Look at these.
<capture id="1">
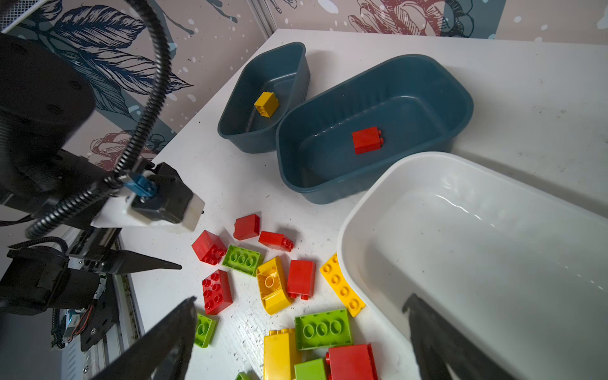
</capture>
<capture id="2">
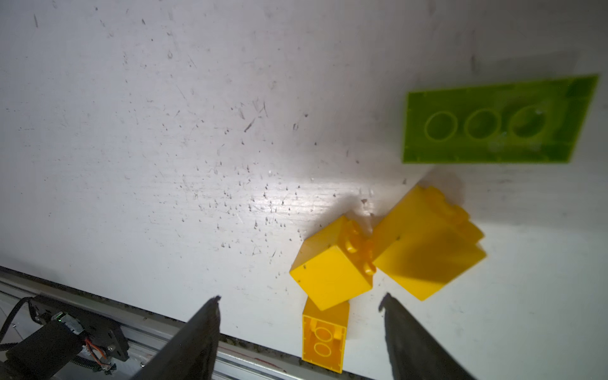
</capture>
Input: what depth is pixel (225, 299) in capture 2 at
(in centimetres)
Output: approximately 21.2cm
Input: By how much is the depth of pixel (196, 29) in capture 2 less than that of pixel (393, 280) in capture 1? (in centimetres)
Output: 11.5cm
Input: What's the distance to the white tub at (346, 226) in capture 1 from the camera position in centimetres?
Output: approximately 22.7cm
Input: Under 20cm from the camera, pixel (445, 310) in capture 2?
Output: yep
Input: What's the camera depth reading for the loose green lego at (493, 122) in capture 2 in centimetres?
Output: approximately 9.2cm
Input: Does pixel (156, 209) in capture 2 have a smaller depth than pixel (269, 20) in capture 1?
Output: yep
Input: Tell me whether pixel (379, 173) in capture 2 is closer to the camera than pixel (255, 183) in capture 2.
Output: yep
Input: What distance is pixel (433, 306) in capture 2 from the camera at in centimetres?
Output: approximately 14.5cm
